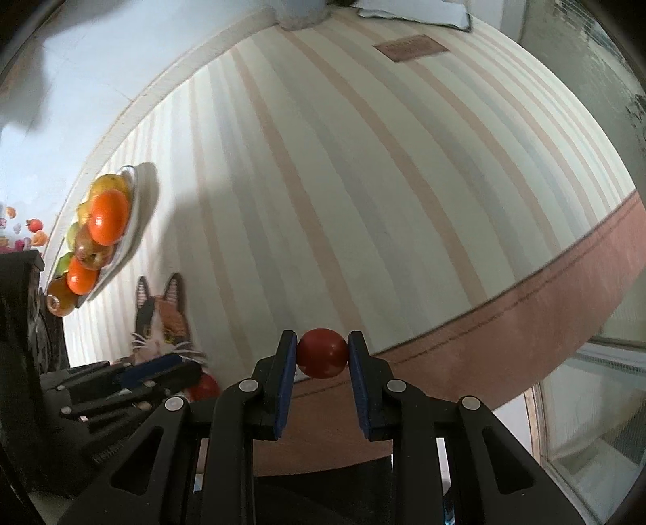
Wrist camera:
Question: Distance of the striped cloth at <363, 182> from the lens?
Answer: 16.9 cm.

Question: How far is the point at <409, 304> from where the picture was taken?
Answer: 15.0 cm.

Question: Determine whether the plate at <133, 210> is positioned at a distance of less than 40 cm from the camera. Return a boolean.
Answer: True

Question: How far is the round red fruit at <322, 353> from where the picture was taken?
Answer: 10.7 cm.

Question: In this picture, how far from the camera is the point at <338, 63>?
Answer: 19.4 cm.

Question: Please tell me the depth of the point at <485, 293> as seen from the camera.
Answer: 13.6 cm.

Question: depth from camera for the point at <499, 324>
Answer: 13.0 cm.

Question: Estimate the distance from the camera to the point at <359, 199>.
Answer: 16.9 cm.

